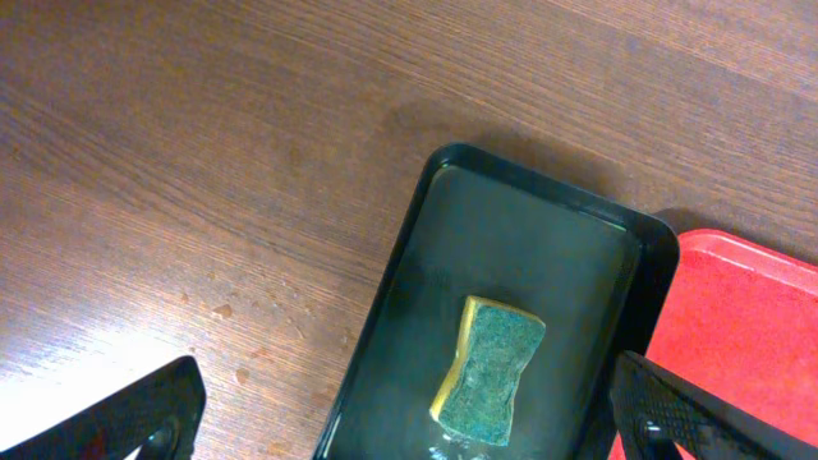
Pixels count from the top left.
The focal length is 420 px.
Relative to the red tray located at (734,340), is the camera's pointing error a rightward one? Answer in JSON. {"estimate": "no"}
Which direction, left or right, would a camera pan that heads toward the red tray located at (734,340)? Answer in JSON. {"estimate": "right"}
